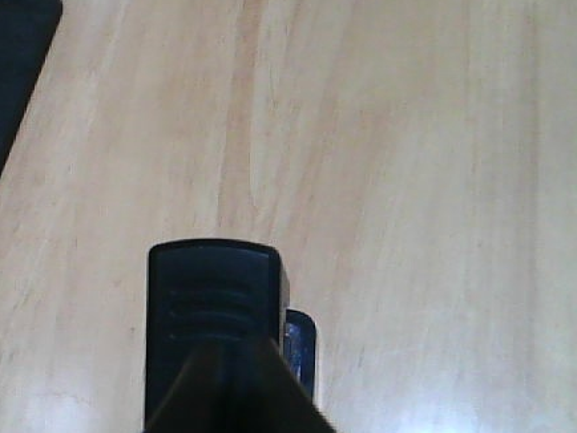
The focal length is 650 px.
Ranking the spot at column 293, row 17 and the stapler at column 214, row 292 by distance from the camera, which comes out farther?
The spot at column 293, row 17.
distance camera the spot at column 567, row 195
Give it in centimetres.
24.6 cm.
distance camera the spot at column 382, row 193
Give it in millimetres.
253 mm.
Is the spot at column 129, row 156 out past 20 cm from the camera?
Yes.
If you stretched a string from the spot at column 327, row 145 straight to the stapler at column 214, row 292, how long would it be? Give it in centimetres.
12.3 cm.
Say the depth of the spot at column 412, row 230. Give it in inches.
9.7 in.
